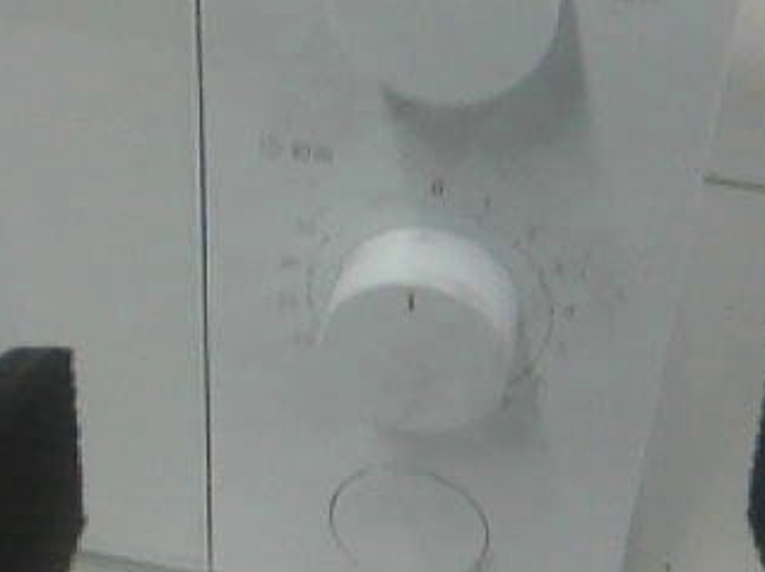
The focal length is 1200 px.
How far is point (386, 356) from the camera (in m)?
0.226
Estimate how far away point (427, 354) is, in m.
0.224
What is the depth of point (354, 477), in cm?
26.6
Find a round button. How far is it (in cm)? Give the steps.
Pixel: (410, 525)
Endpoints: (338, 493), (482, 565)
Size in the image = √((482 - 338)² + (565 - 493)²) = 161 px
Physical size ≈ 3.7 cm
Depth = focal length × physical size / size in the image = 1200 × 3.7 / 161 = 27.6 cm
